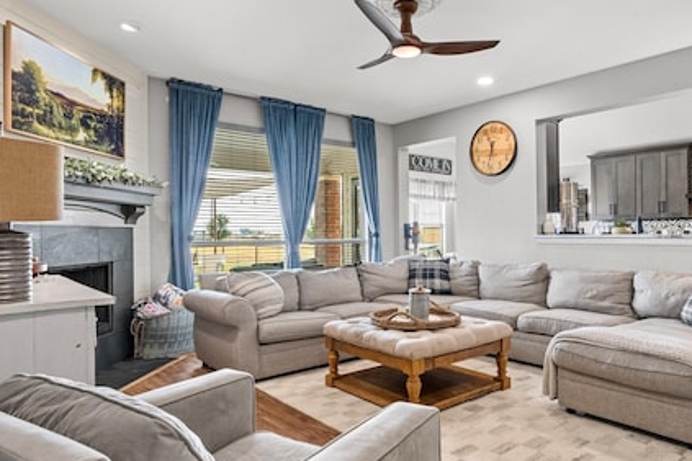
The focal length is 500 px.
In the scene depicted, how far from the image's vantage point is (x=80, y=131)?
13.5 feet

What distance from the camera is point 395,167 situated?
22.7ft

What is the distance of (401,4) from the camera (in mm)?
3131

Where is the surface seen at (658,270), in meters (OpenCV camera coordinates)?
(2.72, 0.35, 4.05)

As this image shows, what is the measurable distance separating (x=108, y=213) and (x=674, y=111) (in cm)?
656

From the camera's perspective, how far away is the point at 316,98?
5.72m

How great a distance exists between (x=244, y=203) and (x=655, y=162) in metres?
5.92

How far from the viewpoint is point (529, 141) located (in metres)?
5.14

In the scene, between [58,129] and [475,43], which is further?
[58,129]

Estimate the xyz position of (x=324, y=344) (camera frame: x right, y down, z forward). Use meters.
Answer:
(-0.15, 0.89, 3.94)

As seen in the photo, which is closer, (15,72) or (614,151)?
(15,72)

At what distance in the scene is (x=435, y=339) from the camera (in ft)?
9.83

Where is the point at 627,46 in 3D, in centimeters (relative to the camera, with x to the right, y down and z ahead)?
(230, -150, 383)

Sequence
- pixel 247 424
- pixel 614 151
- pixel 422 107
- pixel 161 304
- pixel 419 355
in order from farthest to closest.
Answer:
1. pixel 614 151
2. pixel 422 107
3. pixel 161 304
4. pixel 419 355
5. pixel 247 424

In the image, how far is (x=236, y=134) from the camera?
5655mm

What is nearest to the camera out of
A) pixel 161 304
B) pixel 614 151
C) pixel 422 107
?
pixel 161 304

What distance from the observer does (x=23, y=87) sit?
11.8ft

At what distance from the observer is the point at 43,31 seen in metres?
3.71

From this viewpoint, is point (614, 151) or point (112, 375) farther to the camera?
point (614, 151)

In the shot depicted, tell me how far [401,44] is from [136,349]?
11.1ft

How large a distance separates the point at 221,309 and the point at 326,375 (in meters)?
0.93

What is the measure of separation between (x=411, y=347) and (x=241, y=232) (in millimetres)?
3238

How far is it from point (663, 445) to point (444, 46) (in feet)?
8.47
